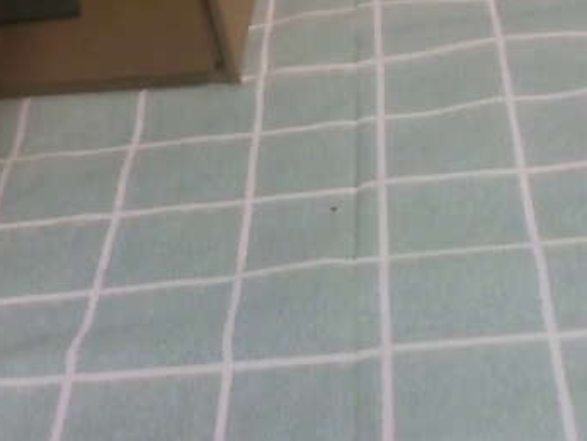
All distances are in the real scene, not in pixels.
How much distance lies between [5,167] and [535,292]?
8.07 inches

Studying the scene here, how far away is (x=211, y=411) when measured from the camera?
0.28 meters

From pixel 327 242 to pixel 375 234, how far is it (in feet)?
0.05

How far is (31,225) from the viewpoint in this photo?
0.36 meters

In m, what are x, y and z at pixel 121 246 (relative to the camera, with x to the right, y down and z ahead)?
(-0.057, 0.009, 0.346)

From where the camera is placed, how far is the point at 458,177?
34.1 centimetres

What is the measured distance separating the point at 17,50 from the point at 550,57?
205 millimetres

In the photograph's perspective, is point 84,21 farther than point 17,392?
Yes

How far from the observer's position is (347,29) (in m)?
0.42

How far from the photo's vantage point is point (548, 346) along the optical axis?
0.28 m

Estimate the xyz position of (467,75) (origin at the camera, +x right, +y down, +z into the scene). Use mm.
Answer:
(65, -54, 384)

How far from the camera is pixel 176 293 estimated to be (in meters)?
0.32

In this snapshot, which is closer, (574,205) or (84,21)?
(574,205)

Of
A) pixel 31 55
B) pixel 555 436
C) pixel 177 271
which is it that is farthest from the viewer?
pixel 31 55

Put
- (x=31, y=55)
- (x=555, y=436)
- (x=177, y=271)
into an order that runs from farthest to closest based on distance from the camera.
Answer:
(x=31, y=55)
(x=177, y=271)
(x=555, y=436)

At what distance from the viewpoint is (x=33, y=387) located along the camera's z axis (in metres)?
0.30

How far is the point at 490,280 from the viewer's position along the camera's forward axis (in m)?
0.30

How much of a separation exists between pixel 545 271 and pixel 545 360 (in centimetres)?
3.5

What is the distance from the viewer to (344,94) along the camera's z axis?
1.277ft

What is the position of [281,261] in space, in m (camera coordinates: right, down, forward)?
(-0.004, 0.013, 0.325)

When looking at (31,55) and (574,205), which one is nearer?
(574,205)

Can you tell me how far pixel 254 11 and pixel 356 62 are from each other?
0.07 m

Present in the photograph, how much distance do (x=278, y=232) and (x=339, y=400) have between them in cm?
7.6
